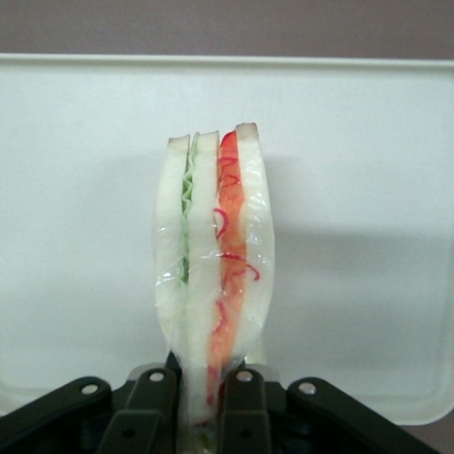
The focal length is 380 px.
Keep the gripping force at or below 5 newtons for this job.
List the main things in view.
sandwich, white tray, black gripper fingers
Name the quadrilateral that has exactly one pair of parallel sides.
It is called a trapezoid, or a trapezium in British English.
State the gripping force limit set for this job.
The gripping force limit is 5 newtons.
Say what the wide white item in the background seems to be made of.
It seems to be made of plastic.
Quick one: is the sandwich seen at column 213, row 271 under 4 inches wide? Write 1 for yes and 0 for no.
1
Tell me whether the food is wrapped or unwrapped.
It is wrapped in a clear film.
